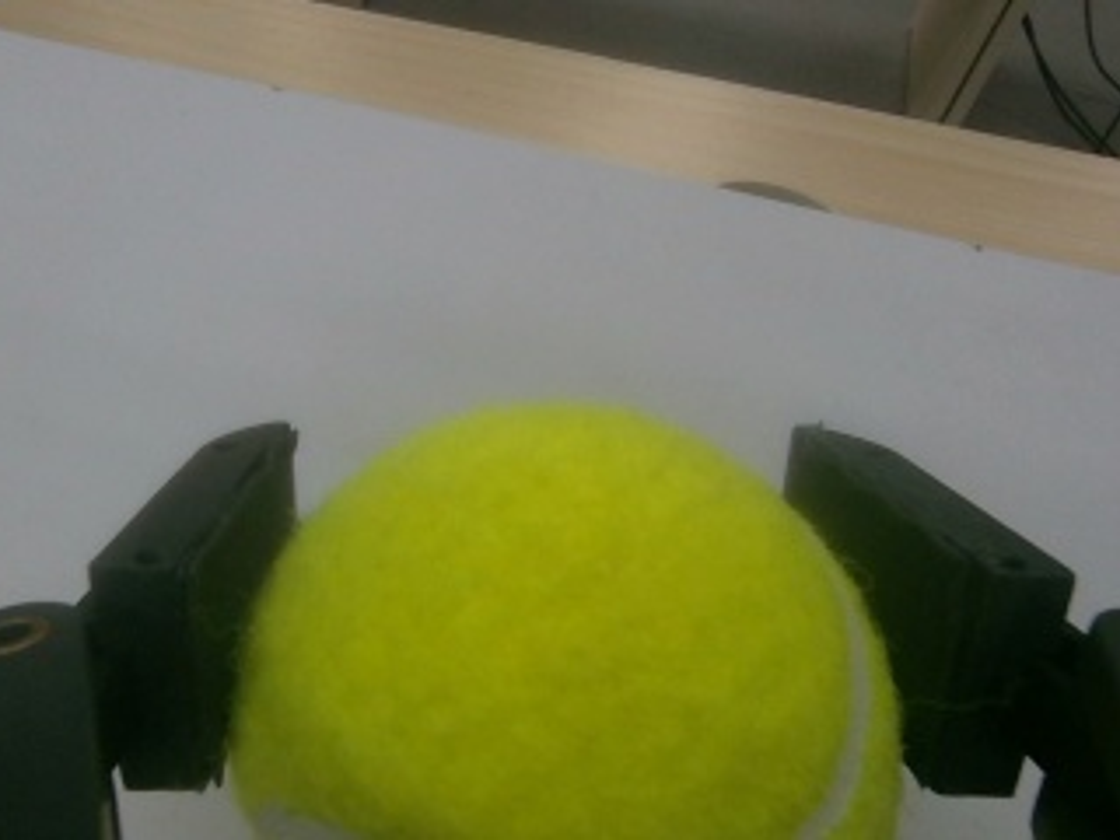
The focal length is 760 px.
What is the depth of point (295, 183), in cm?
21.0
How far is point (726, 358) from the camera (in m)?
0.176
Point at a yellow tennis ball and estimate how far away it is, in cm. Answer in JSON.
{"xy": [565, 656], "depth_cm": 6.7}
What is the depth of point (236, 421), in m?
0.161
